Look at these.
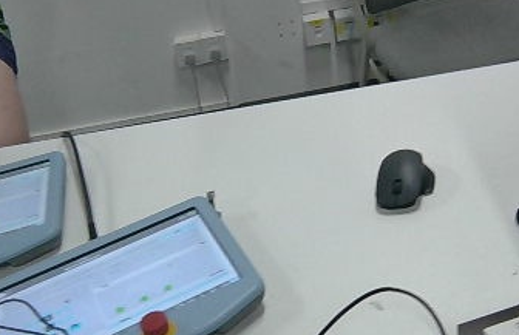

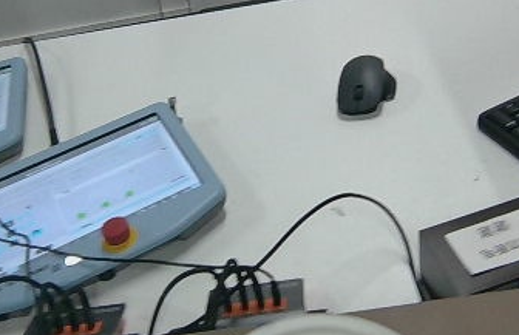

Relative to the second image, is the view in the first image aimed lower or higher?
Higher.

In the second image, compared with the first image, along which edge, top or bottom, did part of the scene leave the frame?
Top.

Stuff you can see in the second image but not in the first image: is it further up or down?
Down.

